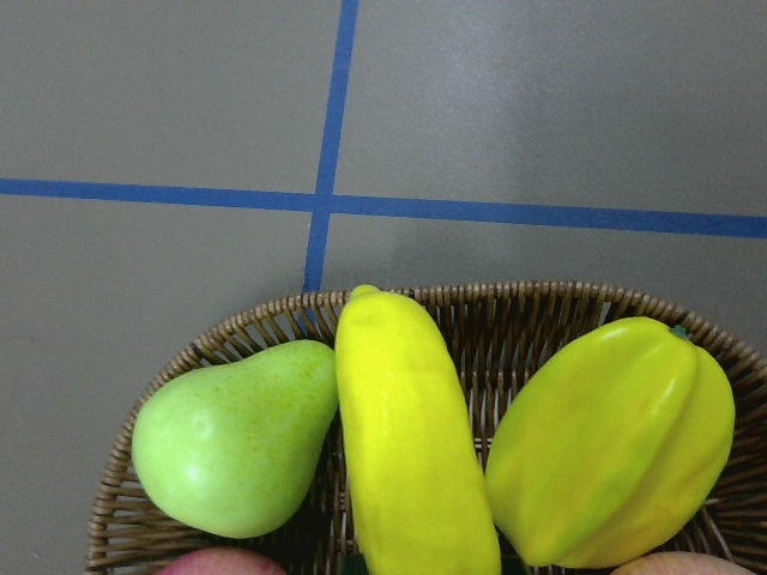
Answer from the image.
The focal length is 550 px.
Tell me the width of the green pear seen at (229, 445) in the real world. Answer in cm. Maybe 7.7 cm.
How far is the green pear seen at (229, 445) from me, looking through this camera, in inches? The green pear seen at (229, 445) sits about 8.0 in away.
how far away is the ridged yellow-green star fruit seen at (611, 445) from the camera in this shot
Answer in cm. I'd say 18.3 cm.
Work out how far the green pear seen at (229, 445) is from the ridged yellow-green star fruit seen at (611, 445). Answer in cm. Close to 13.4 cm.
